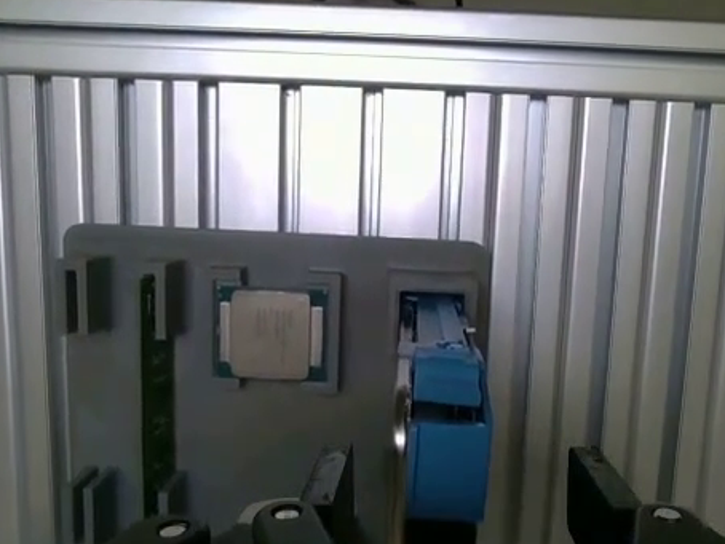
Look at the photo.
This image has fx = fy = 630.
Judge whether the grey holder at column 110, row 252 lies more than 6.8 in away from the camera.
yes
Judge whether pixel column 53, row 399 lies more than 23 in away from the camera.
no
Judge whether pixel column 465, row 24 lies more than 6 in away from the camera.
yes
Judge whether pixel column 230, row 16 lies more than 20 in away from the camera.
no
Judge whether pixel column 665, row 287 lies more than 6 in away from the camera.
yes
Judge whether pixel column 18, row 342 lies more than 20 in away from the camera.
no
